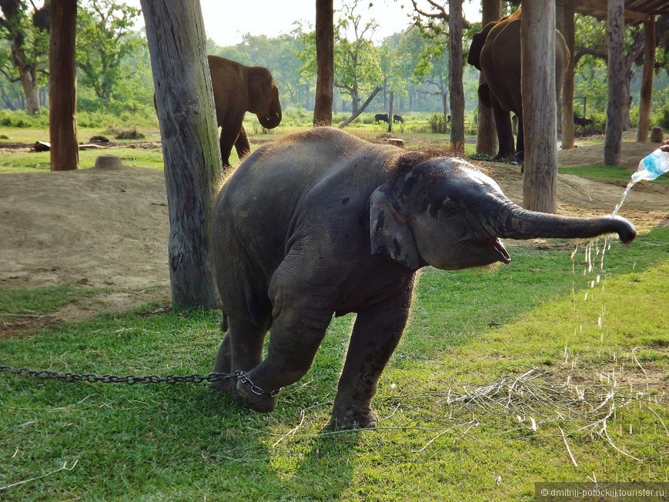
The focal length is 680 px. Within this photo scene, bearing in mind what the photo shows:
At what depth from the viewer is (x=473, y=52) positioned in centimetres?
1711

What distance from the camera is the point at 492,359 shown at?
4915 millimetres

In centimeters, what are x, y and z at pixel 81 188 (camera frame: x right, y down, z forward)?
(-375, -93, 1003)

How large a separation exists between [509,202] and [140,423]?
2435 millimetres

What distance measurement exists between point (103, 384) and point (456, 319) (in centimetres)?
298

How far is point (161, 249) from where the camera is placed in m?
8.73

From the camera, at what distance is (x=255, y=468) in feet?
11.2

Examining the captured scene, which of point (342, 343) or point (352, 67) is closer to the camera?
point (342, 343)

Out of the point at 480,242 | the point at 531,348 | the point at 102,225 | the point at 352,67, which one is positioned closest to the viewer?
the point at 480,242

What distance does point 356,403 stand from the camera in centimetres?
385

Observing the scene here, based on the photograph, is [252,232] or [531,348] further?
[531,348]

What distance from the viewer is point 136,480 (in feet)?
10.9

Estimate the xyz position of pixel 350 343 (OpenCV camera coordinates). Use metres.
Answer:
(0.09, 0.53, 3.84)

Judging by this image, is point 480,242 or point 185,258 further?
point 185,258

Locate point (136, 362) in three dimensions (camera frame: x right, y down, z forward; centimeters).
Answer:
(-147, 83, 502)

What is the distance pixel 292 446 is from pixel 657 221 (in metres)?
8.31

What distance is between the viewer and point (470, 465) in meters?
3.41

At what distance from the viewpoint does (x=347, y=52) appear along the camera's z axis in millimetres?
53876

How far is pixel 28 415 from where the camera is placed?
3.98 m

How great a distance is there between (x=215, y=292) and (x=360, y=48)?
52.1m

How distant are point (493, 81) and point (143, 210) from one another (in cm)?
862

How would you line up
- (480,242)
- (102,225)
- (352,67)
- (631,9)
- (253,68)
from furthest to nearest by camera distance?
1. (352,67)
2. (631,9)
3. (253,68)
4. (102,225)
5. (480,242)

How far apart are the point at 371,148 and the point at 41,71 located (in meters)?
37.1
